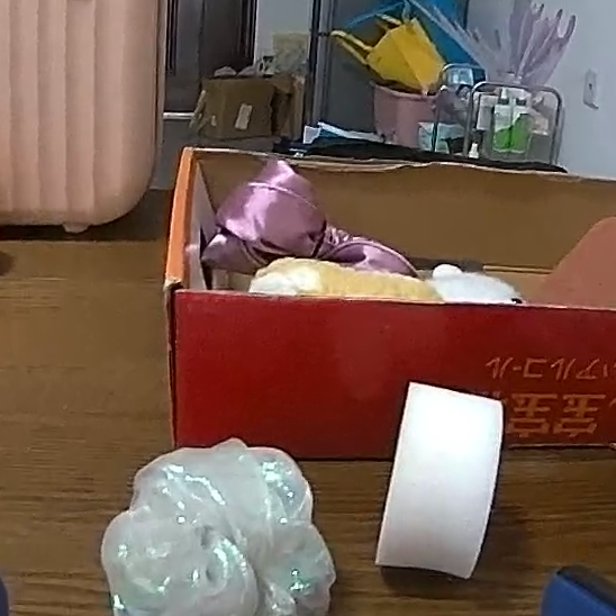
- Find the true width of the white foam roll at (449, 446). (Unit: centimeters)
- 3 centimeters.
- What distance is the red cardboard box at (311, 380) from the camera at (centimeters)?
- 30 centimeters.
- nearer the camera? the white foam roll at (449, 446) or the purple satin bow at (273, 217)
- The white foam roll.
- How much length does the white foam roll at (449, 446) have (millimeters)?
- 53 millimeters.
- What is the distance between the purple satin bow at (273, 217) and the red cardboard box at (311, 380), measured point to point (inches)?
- 5 inches.
